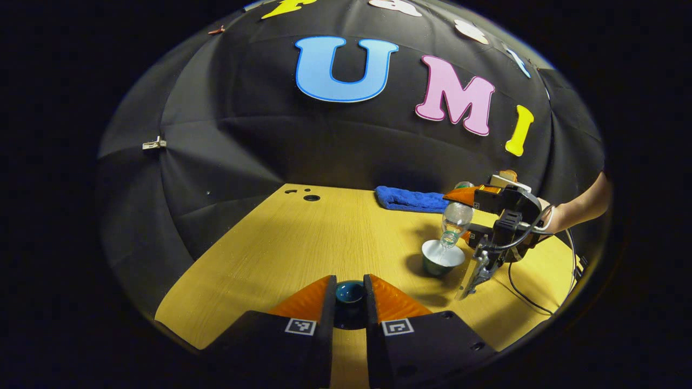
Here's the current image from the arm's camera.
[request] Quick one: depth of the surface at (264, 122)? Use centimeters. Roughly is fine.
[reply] 49cm
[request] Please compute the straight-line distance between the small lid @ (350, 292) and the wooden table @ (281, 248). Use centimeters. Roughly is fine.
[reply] 23cm
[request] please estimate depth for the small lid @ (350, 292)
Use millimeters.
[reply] 119mm
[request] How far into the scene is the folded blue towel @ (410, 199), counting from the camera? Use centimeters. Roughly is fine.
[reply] 60cm
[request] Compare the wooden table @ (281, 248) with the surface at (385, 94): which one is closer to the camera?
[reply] the wooden table @ (281, 248)
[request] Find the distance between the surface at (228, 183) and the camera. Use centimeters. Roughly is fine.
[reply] 55cm
